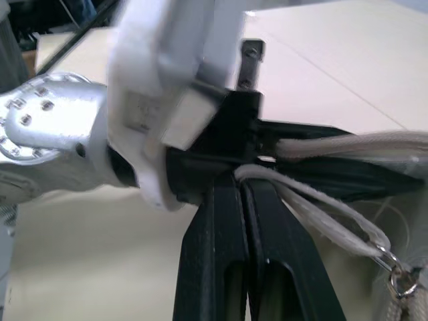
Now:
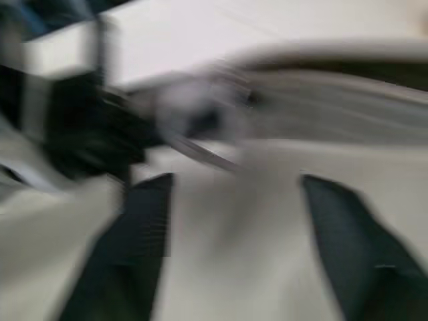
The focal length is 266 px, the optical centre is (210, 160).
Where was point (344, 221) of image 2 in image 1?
on the gripper
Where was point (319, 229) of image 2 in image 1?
on the gripper
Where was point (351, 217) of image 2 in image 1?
on the gripper
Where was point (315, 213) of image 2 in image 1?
on the gripper
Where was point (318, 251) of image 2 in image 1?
on the gripper
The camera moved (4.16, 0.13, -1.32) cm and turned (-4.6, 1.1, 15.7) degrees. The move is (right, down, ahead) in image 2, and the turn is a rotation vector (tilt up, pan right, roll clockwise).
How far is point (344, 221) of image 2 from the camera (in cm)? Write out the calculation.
Match in image 1: it moves with the camera, so can't triangulate
Estimated depth ≈ 7.1 cm
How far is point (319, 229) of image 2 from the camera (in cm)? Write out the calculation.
Match in image 1: it moves with the camera, so can't triangulate
Estimated depth ≈ 8.4 cm
